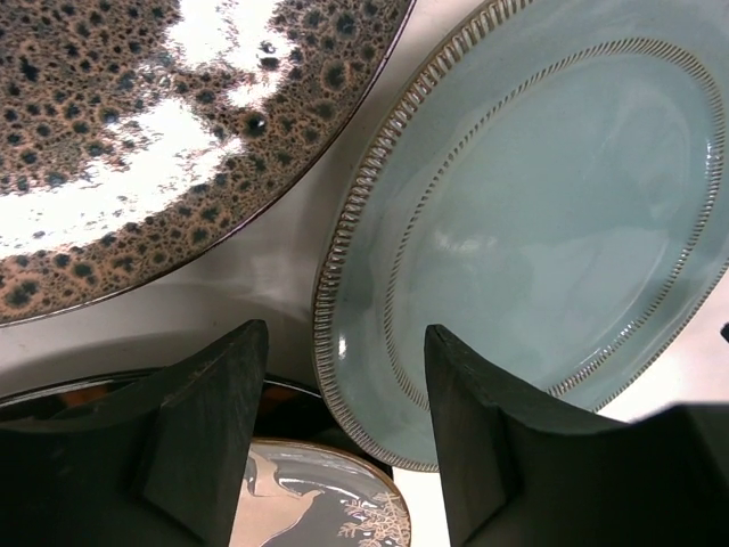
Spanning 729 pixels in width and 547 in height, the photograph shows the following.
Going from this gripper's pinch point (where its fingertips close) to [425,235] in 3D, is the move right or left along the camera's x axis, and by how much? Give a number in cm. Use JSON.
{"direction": "right", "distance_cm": 2.8}

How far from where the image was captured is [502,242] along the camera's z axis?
0.175 meters

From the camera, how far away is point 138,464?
66 mm

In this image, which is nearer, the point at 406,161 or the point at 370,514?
the point at 406,161

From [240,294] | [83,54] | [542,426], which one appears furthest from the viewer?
[240,294]

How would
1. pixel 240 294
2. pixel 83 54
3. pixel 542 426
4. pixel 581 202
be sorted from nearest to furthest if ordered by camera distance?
pixel 542 426 < pixel 83 54 < pixel 240 294 < pixel 581 202

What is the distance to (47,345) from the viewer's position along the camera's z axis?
0.462ft

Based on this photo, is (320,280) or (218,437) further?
(320,280)

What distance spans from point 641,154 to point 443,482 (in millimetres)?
156

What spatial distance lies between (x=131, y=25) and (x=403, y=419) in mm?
162

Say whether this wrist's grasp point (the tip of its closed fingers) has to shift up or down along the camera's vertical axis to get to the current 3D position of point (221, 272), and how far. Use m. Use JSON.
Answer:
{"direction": "up", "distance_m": 0.019}

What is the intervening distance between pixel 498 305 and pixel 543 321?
0.037 metres

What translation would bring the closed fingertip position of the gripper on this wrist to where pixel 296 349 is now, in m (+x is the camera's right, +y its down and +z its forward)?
(-0.020, 0.011, 0.031)

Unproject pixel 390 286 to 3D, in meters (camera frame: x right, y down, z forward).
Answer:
(0.010, 0.002, 0.155)

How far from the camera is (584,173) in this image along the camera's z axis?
0.570 feet

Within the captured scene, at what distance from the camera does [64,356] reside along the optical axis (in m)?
0.144

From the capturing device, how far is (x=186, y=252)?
0.122 metres

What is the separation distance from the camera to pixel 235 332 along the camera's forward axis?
0.133 m

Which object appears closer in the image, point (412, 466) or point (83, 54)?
point (83, 54)

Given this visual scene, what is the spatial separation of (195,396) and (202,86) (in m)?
0.076

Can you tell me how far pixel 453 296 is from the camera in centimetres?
17.8

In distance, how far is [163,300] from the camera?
0.149 metres

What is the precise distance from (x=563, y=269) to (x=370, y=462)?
0.391 ft

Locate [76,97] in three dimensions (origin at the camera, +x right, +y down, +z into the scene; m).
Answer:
(-0.068, -0.044, 0.105)

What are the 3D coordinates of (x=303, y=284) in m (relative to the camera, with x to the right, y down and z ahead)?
(-0.021, 0.002, 0.167)

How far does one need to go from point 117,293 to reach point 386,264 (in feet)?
0.262

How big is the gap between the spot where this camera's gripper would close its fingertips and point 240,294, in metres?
0.040
